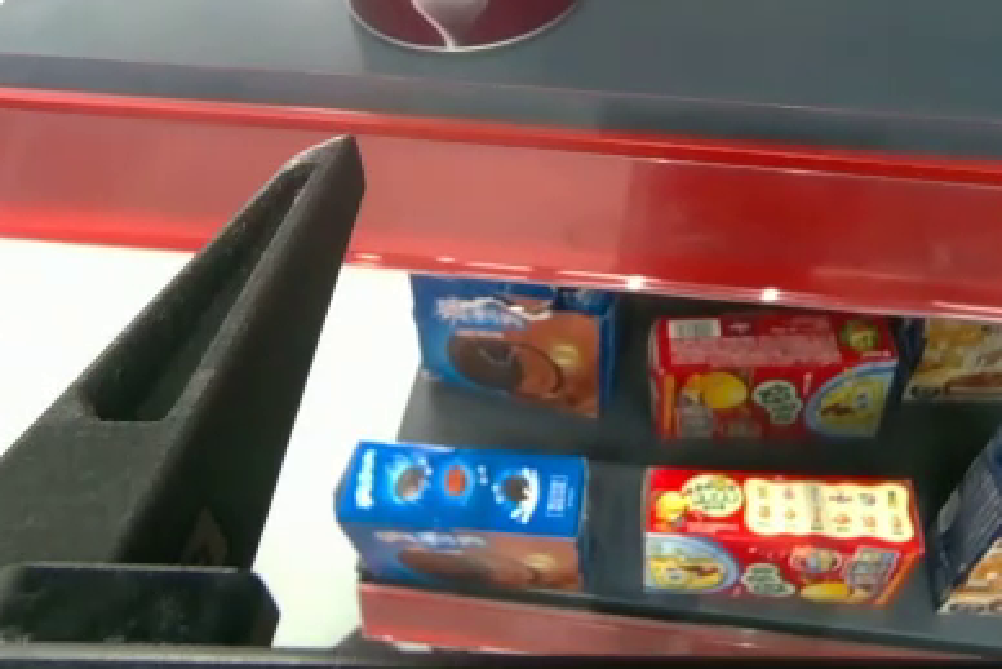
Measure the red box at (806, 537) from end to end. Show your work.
Physical size ≈ 15.6 cm
Edges: (644, 529), (920, 544)
Size in the image = √((920 − 644)² + (544 − 529)²) = 276 px
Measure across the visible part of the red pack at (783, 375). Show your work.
Physical size ≈ 16.0 cm
Edges: (652, 375), (894, 375)
Size in the image = 894 − 652 = 242 px
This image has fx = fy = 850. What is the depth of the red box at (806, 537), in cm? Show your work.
Distance = focal length × physical size ÷ size in the image = 850 × 15.6 ÷ 276 = 48.0 cm
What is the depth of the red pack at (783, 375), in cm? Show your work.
Distance = focal length × physical size ÷ size in the image = 850 × 16.0 ÷ 242 = 56.2 cm
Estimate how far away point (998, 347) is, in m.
0.581
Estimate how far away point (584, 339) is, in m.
0.570
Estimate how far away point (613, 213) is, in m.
0.214
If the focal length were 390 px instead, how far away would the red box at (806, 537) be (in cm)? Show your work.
Distance = focal length × physical size ÷ size in the image = 390 × 15.6 ÷ 276 = 22.0 cm
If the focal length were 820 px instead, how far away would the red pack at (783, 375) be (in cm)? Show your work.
Distance = focal length × physical size ÷ size in the image = 820 × 16.0 ÷ 242 = 54.2 cm
